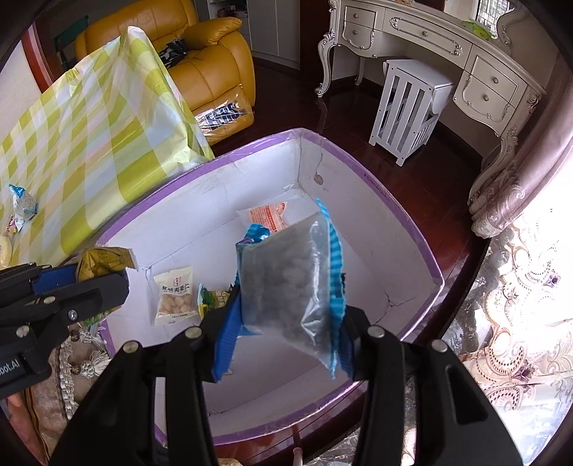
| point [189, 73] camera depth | 69.2 cm. |
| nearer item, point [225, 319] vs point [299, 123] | Point [225, 319]. |
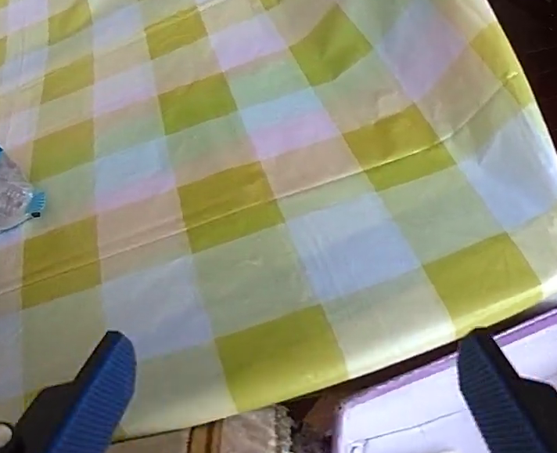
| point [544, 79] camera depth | 127.4 cm. |
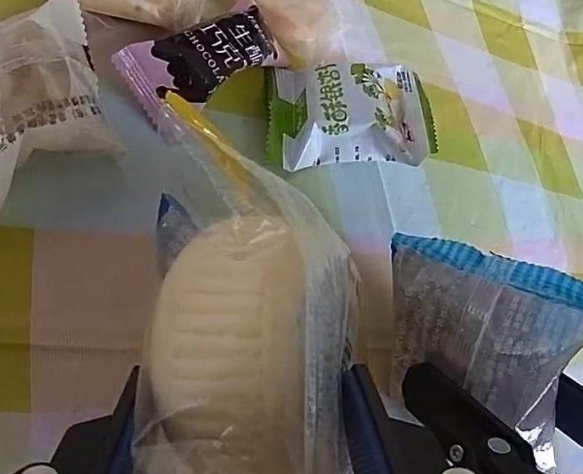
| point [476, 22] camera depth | 35.2 cm. |
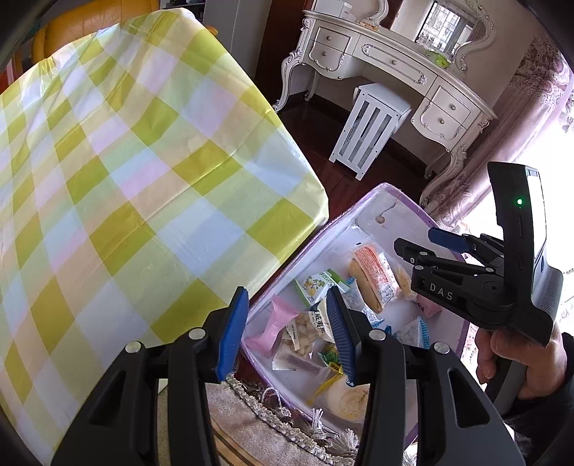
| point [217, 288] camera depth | 15.9 cm. |
